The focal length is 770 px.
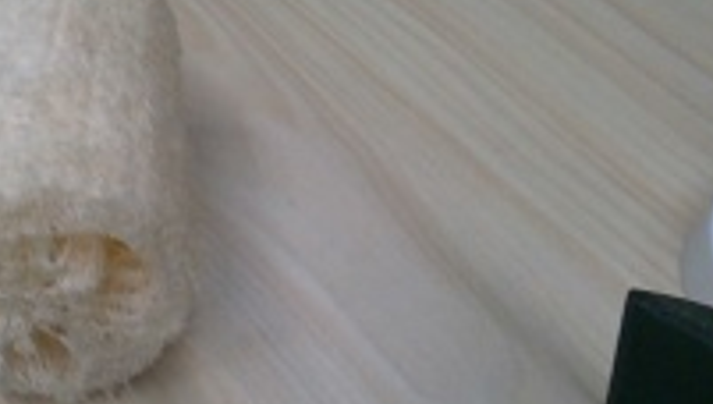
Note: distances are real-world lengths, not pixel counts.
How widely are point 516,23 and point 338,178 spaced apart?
0.085m

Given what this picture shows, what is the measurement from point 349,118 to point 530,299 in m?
0.072

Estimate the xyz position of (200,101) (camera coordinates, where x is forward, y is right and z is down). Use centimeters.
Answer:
(22.6, -4.6, -3.0)

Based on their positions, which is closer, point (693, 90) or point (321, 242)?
point (321, 242)

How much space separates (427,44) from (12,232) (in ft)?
0.507

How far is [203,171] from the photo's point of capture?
21.1cm

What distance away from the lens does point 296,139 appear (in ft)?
0.725

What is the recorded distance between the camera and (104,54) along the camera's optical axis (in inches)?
6.07

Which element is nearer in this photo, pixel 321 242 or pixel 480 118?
pixel 321 242

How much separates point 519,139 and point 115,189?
130 millimetres

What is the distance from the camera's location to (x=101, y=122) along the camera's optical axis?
5.56 inches

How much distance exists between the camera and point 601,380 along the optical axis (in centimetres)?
18.5

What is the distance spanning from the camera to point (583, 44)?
25.5 cm

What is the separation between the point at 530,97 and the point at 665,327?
0.520 ft

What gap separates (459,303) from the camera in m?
0.194

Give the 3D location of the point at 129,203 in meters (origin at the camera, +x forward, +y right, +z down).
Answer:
(0.134, -0.040, 0.000)

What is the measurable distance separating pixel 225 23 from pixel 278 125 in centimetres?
4.8

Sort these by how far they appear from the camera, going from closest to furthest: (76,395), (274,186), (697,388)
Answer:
1. (697,388)
2. (76,395)
3. (274,186)

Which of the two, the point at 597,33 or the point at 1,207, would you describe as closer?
the point at 1,207

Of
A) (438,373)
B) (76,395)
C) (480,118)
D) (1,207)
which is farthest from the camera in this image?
(480,118)

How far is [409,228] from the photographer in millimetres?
206

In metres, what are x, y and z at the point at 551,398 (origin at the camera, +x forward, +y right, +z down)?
(0.181, 0.043, 0.044)

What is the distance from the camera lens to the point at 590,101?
240 mm
